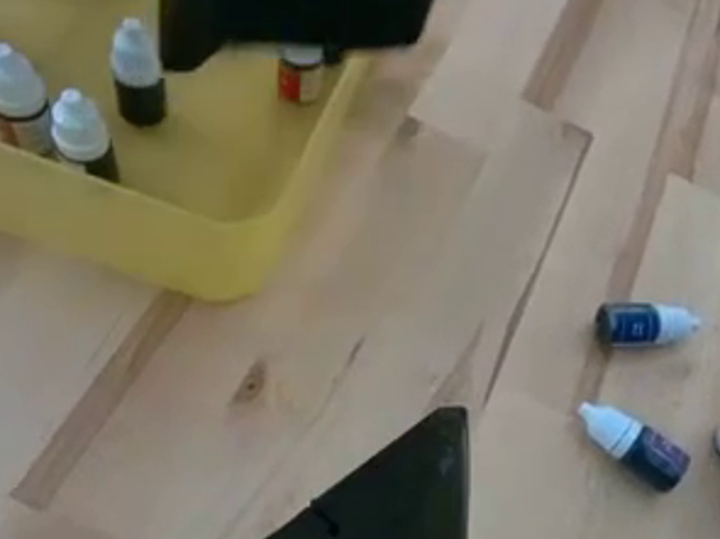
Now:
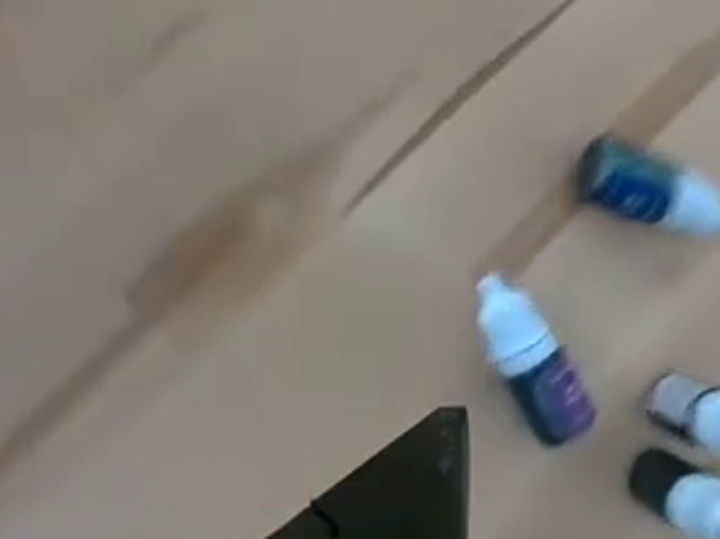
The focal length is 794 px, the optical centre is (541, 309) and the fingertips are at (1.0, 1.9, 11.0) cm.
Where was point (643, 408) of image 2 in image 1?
[716, 453]
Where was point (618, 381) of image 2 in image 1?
[692, 438]
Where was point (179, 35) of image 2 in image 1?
[363, 343]
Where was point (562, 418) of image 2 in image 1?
[668, 465]
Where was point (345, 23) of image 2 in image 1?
[439, 306]
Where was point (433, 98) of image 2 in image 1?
[501, 325]
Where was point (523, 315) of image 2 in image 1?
[612, 417]
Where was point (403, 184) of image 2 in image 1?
[508, 375]
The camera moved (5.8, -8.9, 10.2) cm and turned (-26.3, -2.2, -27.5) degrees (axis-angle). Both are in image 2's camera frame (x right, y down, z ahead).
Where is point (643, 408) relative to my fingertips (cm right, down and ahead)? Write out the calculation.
In image 1: (716, 453)
Lens distortion: small
Corrected for the turn = (716, 453) rotated by (26.3, 2.2, 27.5) degrees = (748, 170)
Disparity in y = 170 − 408 = -238 px
Pixels from centre = 170 − 309 = -139 px
Depth = (focal length × move down − pixels from centre × move ahead) ÷ disparity = (794 × (-8.9) − (-139) × 10.2) ÷ (-238) = (-7066.6 − (-1417.8)) ÷ (-238) = -5648.8 ÷ (-238) = 23.7 cm
Right of the camera = (x − centre x) × depth ÷ focal length = (643 − 541) × 23.7 ÷ 794 = 3.0 cm
Down from the camera = (y − centre y) × depth ÷ focal length = (408 − 309) × 23.7 ÷ 794 = 3.0 cm
Offset = (right, down, depth) − fingertips = (3.0, 3.0, 23.7) − (1.0, 1.9, 11.0) = (2.0, 1.1, 12.7) cm
Between the fingers? no
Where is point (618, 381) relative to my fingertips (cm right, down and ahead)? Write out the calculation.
In image 1: (692, 438)
Lens distortion: small
Corrected for the turn = (692, 438) rotated by (26.3, 2.2, 27.5) degrees = (735, 145)
Disparity in y = 145 − 381 = -236 px
Pixels from centre = 145 − 309 = -164 px
Depth = (focal length × move down − pixels from centre × move ahead) ÷ disparity = (794 × (-8.9) − (-164) × 10.2) ÷ (-236) = (-7066.6 − (-1672.8)) ÷ (-236) = -5393.8 ÷ (-236) = 22.9 cm
Right of the camera = (x − centre x) × depth ÷ focal length = (618 − 541) × 22.9 ÷ 794 = 2.2 cm
Down from the camera = (y − centre y) × depth ÷ focal length = (381 − 309) × 22.9 ÷ 794 = 2.1 cm
Offset = (right, down, depth) − fingertips = (2.2, 2.1, 22.9) − (1.0, 1.9, 11.0) = (1.2, 0.2, 11.9) cm
Between the fingers? no
